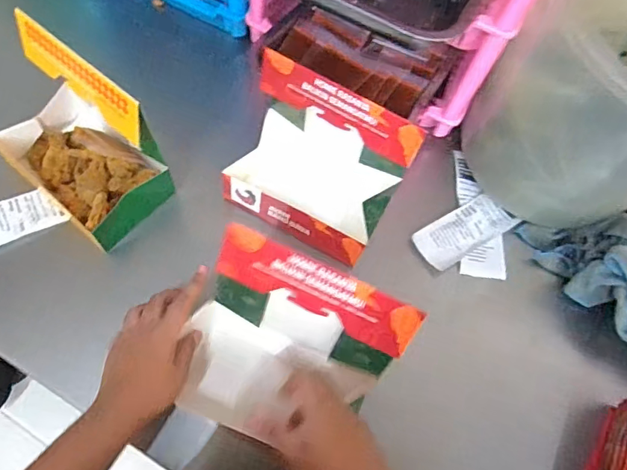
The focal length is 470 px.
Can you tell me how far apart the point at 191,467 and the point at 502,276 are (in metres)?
0.40

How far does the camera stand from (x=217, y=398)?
1.568ft

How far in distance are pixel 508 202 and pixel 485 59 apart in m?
0.16

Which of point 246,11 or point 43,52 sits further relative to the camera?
point 246,11

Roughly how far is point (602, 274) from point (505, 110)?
20.4cm

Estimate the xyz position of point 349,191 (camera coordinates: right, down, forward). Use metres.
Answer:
(0.040, -0.050, 0.552)

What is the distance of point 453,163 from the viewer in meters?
0.61

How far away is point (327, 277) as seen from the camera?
38.8 cm

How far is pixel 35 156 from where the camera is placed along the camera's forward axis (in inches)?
21.96

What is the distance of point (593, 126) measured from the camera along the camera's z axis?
0.46 metres

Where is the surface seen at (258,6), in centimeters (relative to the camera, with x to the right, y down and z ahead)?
(-6.9, -28.2, 58.9)

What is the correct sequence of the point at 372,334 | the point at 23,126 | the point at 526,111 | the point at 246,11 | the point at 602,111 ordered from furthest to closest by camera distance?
the point at 246,11 → the point at 23,126 → the point at 526,111 → the point at 602,111 → the point at 372,334

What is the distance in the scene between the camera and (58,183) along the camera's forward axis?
53.6 centimetres

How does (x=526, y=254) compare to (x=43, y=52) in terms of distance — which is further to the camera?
(x=526, y=254)

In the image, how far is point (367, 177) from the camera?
54.5 centimetres

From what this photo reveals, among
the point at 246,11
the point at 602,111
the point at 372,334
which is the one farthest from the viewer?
the point at 246,11

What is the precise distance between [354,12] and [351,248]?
230 mm

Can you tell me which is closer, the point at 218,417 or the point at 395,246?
the point at 218,417

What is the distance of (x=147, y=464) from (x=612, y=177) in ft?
1.79

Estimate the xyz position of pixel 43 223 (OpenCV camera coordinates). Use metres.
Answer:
(-0.314, -0.013, 0.537)

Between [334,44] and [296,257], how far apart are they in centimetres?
31.8

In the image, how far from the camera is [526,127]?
0.50 metres

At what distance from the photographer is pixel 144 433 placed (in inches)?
18.60
